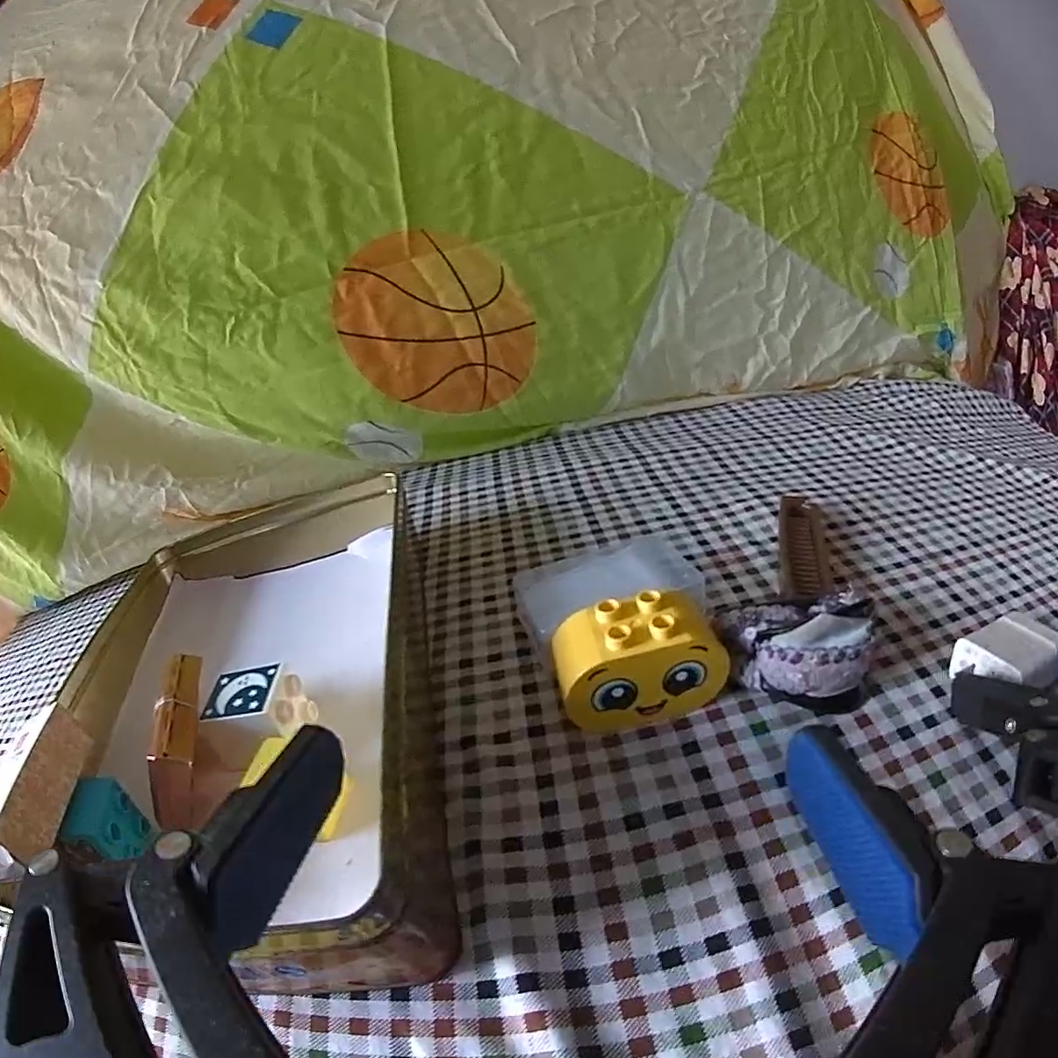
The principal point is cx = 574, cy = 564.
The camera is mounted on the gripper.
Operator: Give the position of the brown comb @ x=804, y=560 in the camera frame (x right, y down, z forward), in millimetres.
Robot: (121, -8, 248)
